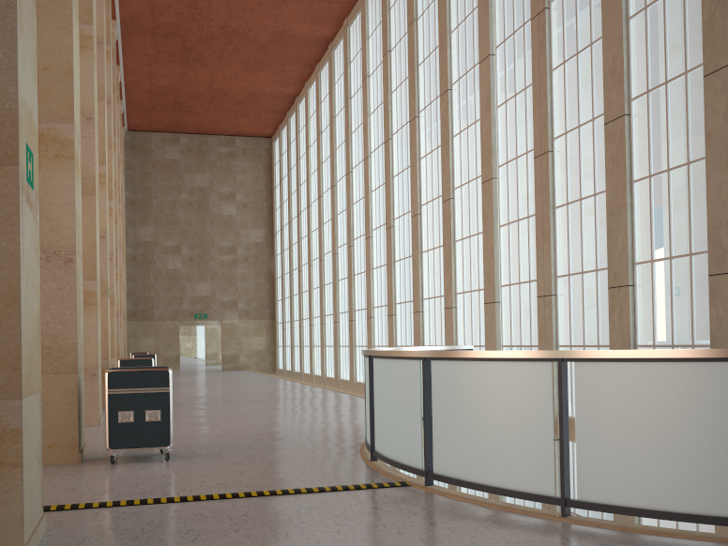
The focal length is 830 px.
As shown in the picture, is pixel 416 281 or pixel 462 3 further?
pixel 416 281

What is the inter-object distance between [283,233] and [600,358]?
168ft

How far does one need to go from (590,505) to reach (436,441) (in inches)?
98.9

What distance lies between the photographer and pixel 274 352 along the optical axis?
62.0m

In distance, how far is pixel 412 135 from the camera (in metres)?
30.6

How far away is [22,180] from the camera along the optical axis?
25.1 ft

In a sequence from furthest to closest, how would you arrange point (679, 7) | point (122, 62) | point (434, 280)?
point (122, 62)
point (434, 280)
point (679, 7)

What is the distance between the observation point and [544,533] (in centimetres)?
790

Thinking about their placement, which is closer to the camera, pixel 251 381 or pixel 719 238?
pixel 719 238

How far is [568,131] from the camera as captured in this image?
19.6 m

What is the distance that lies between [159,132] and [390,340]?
3442cm

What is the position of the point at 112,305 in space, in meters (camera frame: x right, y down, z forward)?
(-9.91, 1.29, 32.89)

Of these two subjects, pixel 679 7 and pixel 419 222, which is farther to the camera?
pixel 419 222

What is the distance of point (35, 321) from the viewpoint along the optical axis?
27.4 feet

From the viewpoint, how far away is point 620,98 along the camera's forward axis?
17.3m

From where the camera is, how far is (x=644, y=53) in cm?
1675

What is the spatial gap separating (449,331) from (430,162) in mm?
6220

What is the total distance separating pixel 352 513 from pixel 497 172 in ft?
52.6

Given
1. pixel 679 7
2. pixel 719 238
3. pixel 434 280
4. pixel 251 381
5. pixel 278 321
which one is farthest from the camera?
pixel 278 321

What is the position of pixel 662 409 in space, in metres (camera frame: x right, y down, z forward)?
(2.89, 1.32, 7.89)

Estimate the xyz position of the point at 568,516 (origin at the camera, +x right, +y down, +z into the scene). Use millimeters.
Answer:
(2151, 2551, 8518)

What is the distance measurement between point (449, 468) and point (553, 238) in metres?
11.2

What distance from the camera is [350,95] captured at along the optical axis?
131 ft
